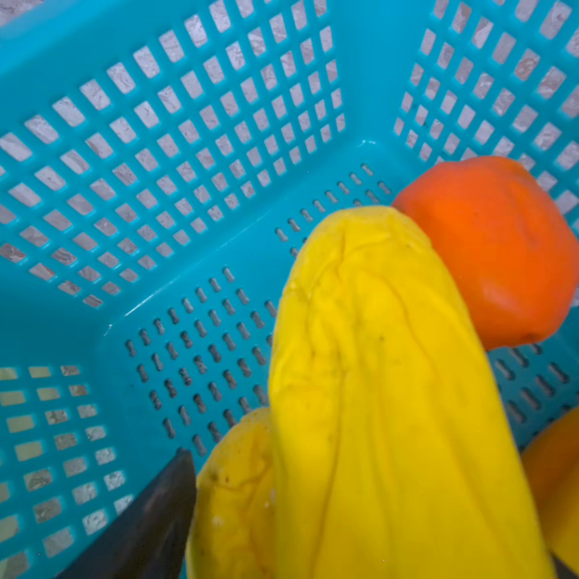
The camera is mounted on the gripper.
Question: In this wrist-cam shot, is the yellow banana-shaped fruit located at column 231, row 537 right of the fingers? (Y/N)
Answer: N

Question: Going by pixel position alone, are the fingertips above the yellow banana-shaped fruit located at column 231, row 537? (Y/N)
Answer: Y

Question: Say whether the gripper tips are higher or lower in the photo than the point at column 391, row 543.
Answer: higher

